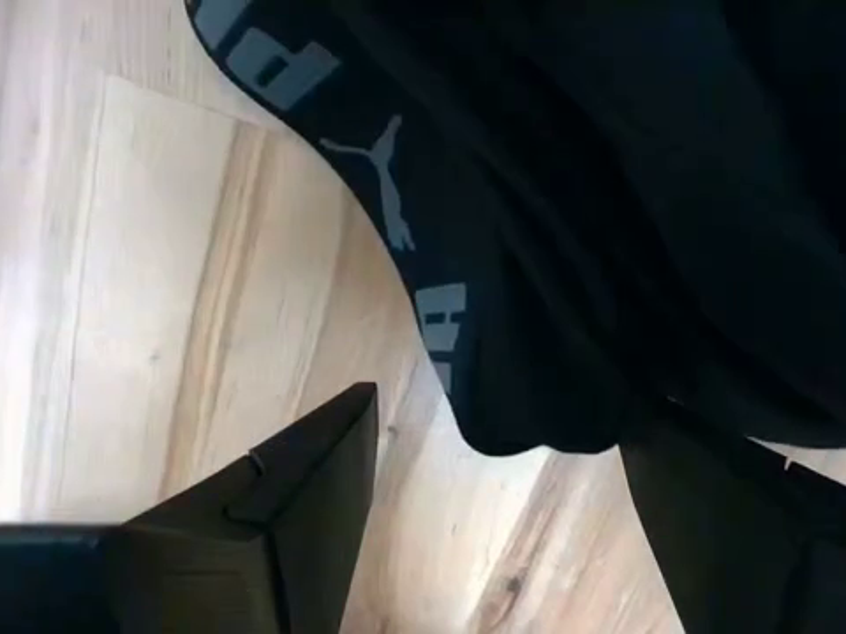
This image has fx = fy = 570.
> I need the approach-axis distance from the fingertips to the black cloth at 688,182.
About 12 mm, forward only.
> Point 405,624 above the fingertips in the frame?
No.
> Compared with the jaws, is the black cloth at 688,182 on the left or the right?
I'd say right.
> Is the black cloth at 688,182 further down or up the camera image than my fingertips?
In the camera image, the black cloth at 688,182 appears further up.
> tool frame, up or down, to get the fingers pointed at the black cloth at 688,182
You'd move up.
